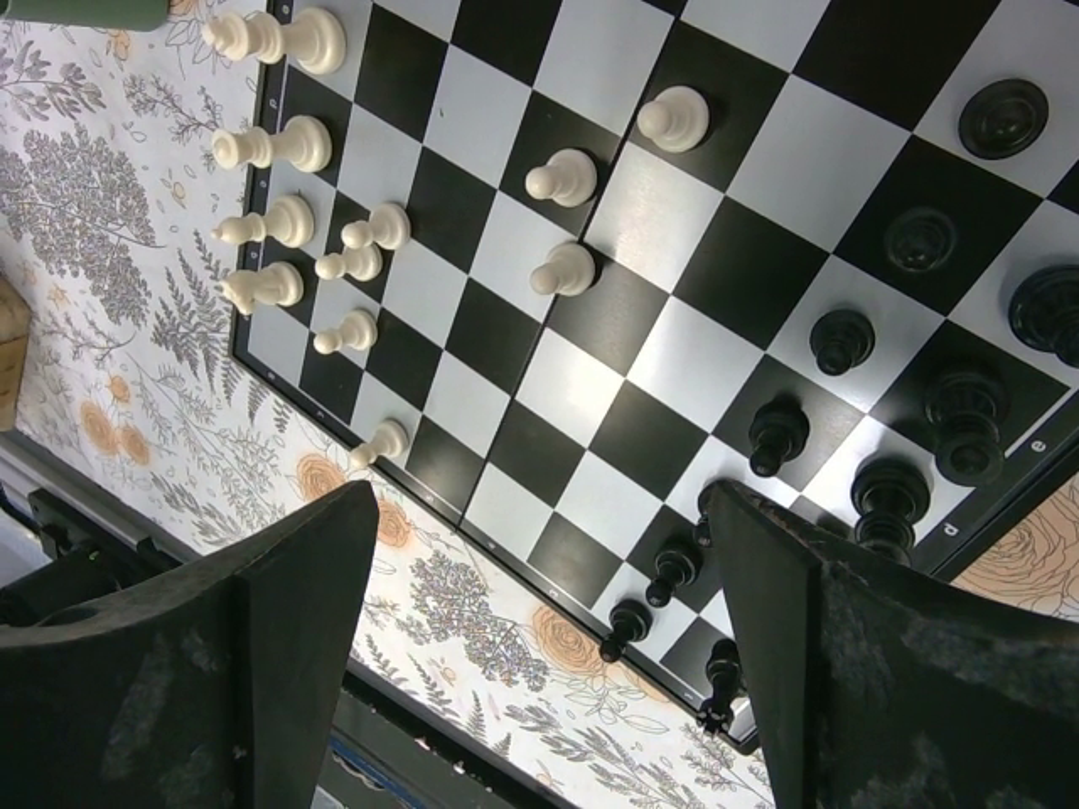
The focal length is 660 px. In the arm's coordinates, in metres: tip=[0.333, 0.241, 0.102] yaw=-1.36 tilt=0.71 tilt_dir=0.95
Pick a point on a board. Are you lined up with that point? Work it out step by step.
Board: pixel (570, 422)
Going straight down, the gripper lands at: (657, 400)
Gap right in the image ~ -0.032 m
Gap up in the image ~ -0.014 m
Image right, in the arm's axes = (cos(yaw), sin(yaw)) = (cos(-1.36), sin(-1.36)) = (0.209, -0.978)
Image up, in the arm's axes = (-sin(yaw), cos(yaw)) = (0.978, 0.209)
Move = gap right * image right + gap up * image up = -0.032 * (0.209, -0.978) + (-0.014) * (0.978, 0.209) = (-0.020, 0.028) m
New position = tip + move = (0.333, 0.241) + (-0.020, 0.028) = (0.313, 0.269) m
Distance to move = sqrt((-0.020)**2 + 0.028**2) = 0.034 m
Lined up (within 0.02 m)? 0.034 >= 0.02, so no
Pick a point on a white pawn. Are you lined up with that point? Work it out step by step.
White pawn: pixel (563, 181)
Going straight down, the gripper lands at: (657, 400)
Gap right in the image ~ -0.024 m
Gap up in the image ~ 0.065 m
Image right, in the arm's axes = (cos(yaw), sin(yaw)) = (cos(-1.36), sin(-1.36)) = (0.209, -0.978)
Image up, in the arm's axes = (-sin(yaw), cos(yaw)) = (0.978, 0.209)
Move = gap right * image right + gap up * image up = -0.024 * (0.209, -0.978) + 0.065 * (0.978, 0.209) = (0.059, 0.037) m
New position = tip + move = (0.333, 0.241) + (0.059, 0.037) = (0.392, 0.278) m
Distance to move = sqrt(0.059**2 + 0.037**2) = 0.070 m
Lined up (within 0.02 m)? 0.070 >= 0.02, so no
